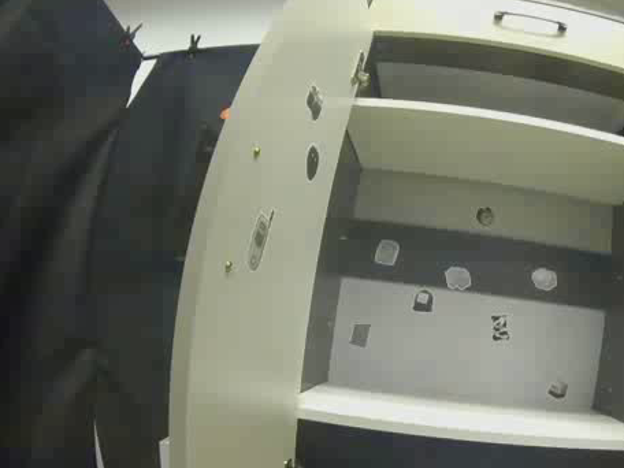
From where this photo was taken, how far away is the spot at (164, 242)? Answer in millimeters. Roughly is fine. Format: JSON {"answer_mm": 1092}
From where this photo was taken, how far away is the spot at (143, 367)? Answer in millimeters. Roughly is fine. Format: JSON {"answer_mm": 1015}
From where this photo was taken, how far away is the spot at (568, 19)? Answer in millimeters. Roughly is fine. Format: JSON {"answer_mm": 560}
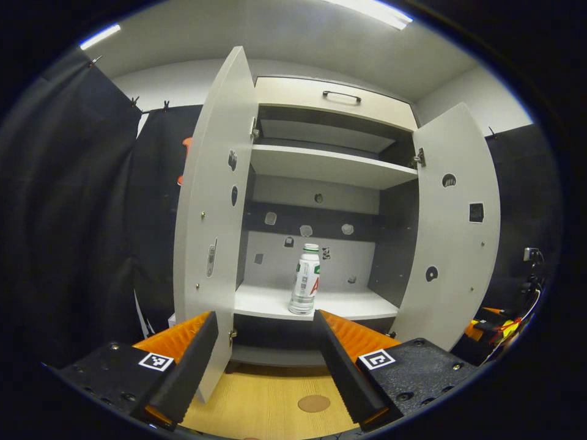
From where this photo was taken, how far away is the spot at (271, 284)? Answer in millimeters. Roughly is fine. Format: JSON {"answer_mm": 669}
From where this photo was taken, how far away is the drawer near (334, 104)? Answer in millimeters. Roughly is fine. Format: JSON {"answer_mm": 463}
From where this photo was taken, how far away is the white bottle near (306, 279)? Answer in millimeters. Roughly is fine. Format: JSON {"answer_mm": 432}
